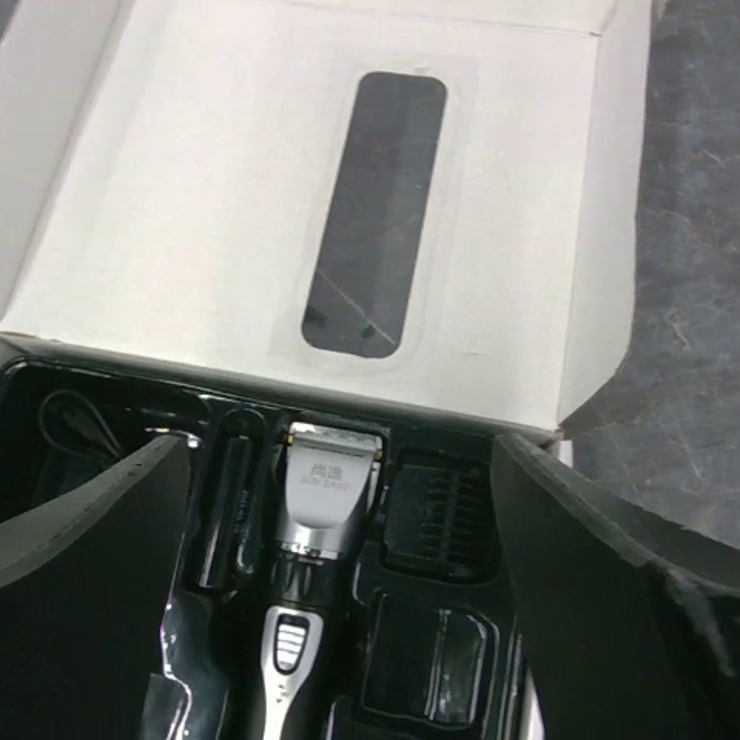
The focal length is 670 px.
If someone crossed the box lid over to the gripper's opposite side, would it move right or left as seen by the camera?
right

If a robot told to pick up whichever of the silver-and-black hair clipper or the box lid is on the right grabbed the wrong one, which did it grab?
the box lid

Rejecting the object shown higher in the frame, which of the box lid or the silver-and-black hair clipper would be chosen?
the silver-and-black hair clipper

